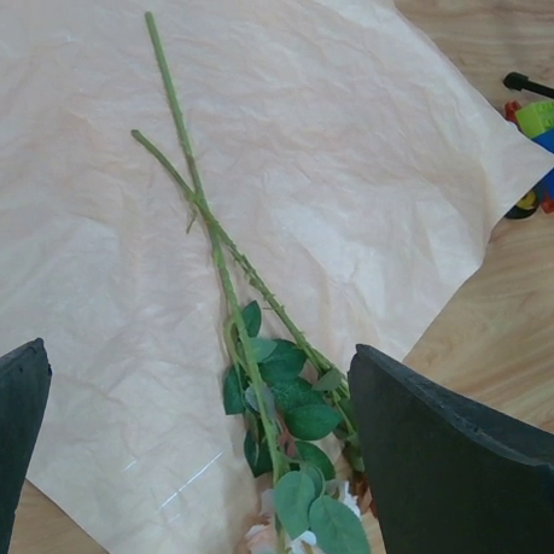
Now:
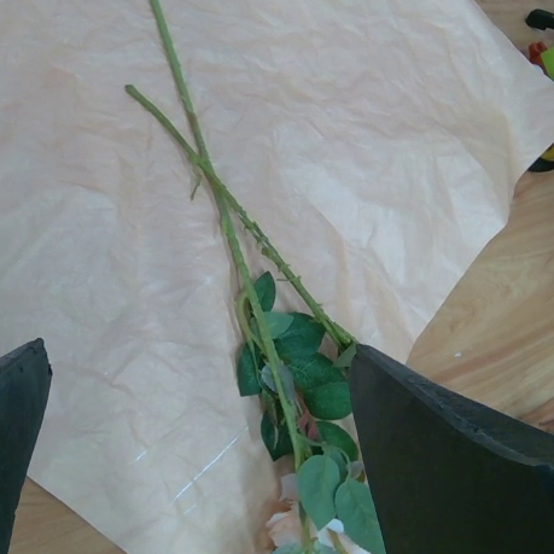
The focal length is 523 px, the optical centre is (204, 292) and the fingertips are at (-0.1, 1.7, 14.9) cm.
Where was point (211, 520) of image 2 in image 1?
[194, 530]
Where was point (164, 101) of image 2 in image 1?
[166, 145]
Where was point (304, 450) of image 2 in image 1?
[283, 467]
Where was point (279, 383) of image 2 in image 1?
[261, 403]
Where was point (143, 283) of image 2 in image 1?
[140, 306]
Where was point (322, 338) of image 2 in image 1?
[304, 364]
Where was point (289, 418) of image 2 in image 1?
[269, 436]
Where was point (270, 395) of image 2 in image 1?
[253, 414]
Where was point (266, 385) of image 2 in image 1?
[249, 405]
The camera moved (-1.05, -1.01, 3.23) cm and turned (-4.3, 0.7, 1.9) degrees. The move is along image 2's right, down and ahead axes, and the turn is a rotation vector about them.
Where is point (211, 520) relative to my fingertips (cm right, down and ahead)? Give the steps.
In image 1: (194, 530)
Lens distortion: small
Without the rotation = (194, 530) rotated by (4.3, -0.7, -1.9) degrees = (195, 484)
Shift in y = 484 - 520 = -36 px
Pixels from centre = 484 - 292 = 192 px
Depth = (focal length * move down - pixels from centre * move ahead) / shift = (523 * (-1.01) - 192 * 3.23) / (-36) = (-528.23 - 620.16) / (-36) = -1148.39 / (-36) = 31.9 cm
Right of the camera = (x - centre x) * depth / focal length = (211 - 204) * 31.9 / 523 = 0.4 cm
Down from the camera = (y - centre y) * depth / focal length = (520 - 292) * 31.9 / 523 = 13.9 cm
From the fingertips = (right, down, depth) - fingertips = (0.4, 13.9, 31.9) - (-0.1, 1.7, 14.9) = (0.5, 12.2, 17.0) cm
Between the fingers? no
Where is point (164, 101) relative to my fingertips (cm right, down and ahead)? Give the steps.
In image 1: (166, 145)
Lens distortion: small
Without the rotation = (166, 145) rotated by (4.3, -0.7, -1.9) degrees = (153, 103)
Shift in x = 153 - 164 = -11 px
Pixels from centre = 153 - 204 = -51 px
Depth = (focal length * move right - pixels from centre * move ahead) / shift = (523 * (-1.05) - (-51) * 3.23) / (-11) = (-549.15 - (-164.73)) / (-11) = -384.42 / (-11) = 34.9 cm
Right of the camera = (x - centre x) * depth / focal length = (164 - 204) * 34.9 / 523 = -2.7 cm
Down from the camera = (y - centre y) * depth / focal length = (101 - 292) * 34.9 / 523 = -12.7 cm
From the fingertips = (right, down, depth) - fingertips = (-2.7, -12.7, 34.9) - (-0.1, 1.7, 14.9) = (-2.6, -14.4, 20.0) cm
Between the fingers? no
